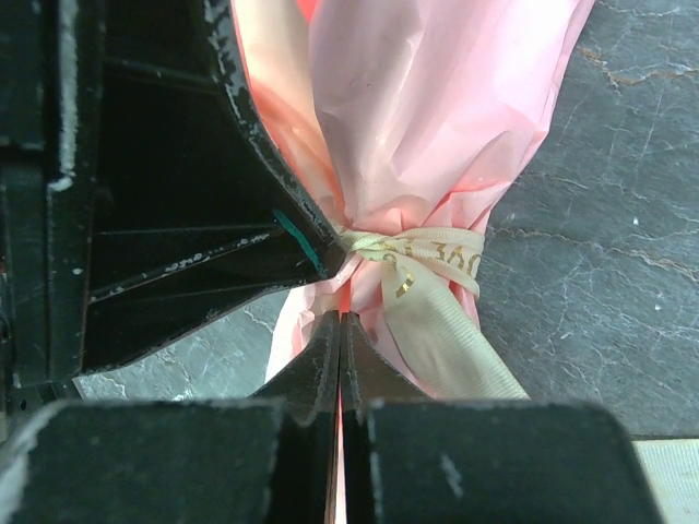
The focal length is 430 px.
> Need depth of the spot at (496, 155) from the camera. [inches] Reply in plain English.
5.1 inches or so.
> Can you estimate how far the spot at (184, 110) is from the spot at (534, 288), in inches? Reply in plain English.
The distance is about 5.2 inches.
> Is the spot at (655, 117) nearer than 10 inches to the camera or not?
yes
> Which has the lower depth value, the spot at (268, 251) or the spot at (184, 110)? Reply in plain English.
The spot at (184, 110).
